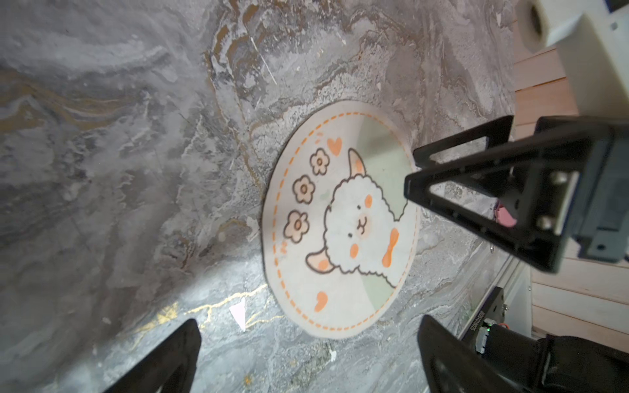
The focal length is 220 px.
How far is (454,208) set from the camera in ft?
0.416

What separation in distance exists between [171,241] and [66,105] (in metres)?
0.065

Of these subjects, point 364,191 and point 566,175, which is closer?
point 566,175

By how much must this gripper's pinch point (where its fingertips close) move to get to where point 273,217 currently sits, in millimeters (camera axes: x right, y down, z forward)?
(-23, -40, 45)

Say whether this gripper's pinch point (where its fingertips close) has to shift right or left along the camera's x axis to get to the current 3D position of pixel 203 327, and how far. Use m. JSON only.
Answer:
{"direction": "left", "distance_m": 0.058}

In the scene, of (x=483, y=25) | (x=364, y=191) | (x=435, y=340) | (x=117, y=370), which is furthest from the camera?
(x=483, y=25)

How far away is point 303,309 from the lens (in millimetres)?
158

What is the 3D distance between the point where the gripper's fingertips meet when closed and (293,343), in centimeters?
7.4

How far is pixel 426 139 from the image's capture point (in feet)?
0.769

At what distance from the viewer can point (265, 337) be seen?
142mm

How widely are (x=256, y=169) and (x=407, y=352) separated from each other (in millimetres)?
247

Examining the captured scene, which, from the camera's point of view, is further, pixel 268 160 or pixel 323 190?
pixel 323 190

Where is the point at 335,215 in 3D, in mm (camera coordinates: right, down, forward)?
(20, 11, 170)

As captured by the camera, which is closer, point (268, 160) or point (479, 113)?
point (268, 160)

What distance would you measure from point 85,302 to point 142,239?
3.0 cm

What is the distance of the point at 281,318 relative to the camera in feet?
0.486

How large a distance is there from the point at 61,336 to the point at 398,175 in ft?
0.772

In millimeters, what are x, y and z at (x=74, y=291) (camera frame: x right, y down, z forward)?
(-98, 35, 91)

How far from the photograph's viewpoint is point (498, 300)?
1.249 feet

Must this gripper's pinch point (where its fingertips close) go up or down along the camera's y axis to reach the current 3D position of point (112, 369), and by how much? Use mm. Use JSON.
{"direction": "down", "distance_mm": 22}

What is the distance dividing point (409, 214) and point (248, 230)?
0.550 ft

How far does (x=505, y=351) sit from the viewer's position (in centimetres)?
31.1

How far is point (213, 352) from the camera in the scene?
0.124 metres

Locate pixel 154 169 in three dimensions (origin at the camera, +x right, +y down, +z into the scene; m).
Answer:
(-0.073, -0.014, 0.104)

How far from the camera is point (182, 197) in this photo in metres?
0.111

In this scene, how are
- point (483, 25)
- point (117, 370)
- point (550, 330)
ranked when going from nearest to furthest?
point (117, 370), point (483, 25), point (550, 330)

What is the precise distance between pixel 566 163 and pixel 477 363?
3.71 inches
